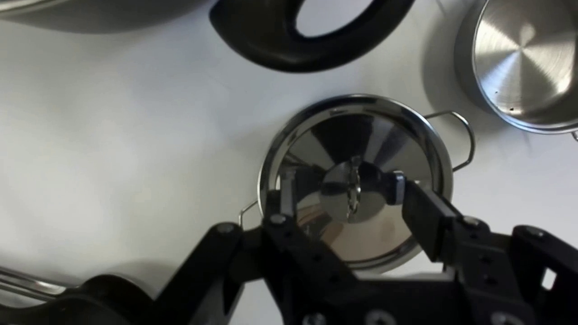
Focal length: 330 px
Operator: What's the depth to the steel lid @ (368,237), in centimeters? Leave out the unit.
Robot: 18.8
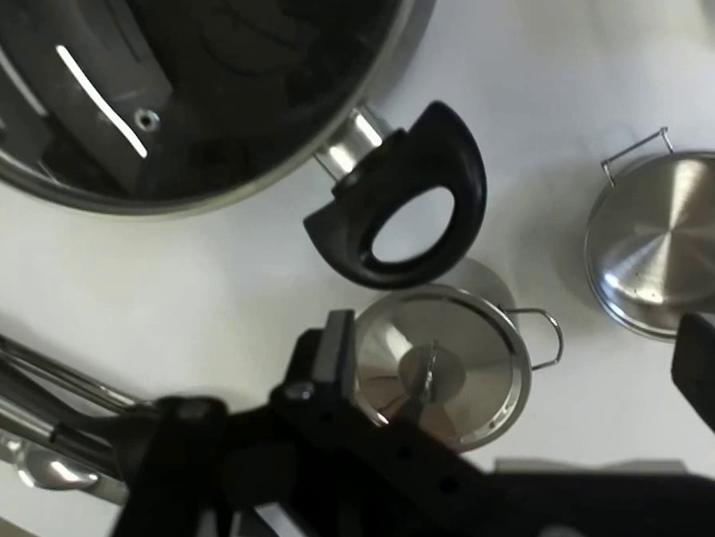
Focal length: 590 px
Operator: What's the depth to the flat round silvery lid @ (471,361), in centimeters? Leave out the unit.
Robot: 28.9
